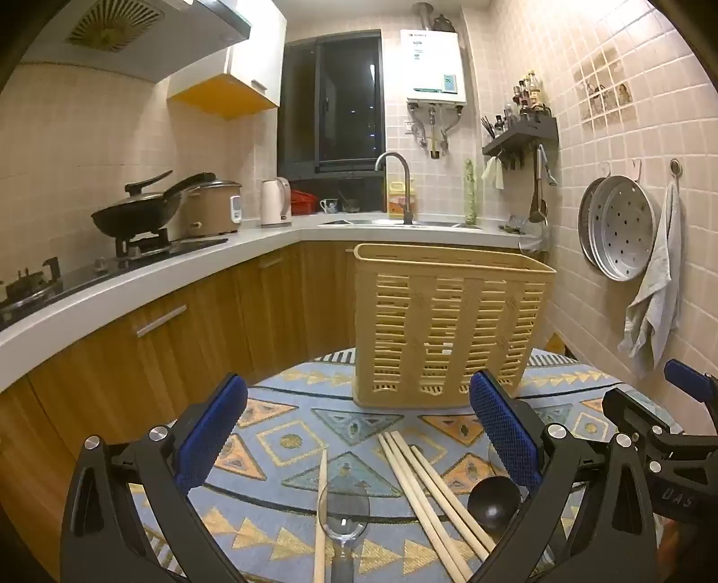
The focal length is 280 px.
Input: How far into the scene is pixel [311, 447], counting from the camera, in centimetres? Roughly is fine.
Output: about 21 cm
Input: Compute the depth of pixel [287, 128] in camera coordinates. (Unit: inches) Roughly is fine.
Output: about 61 in
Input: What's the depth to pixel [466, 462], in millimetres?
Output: about 187 mm
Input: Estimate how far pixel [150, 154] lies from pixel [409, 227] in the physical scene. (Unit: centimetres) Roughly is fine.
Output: about 115 cm
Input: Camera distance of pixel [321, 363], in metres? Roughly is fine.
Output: about 0.33 m
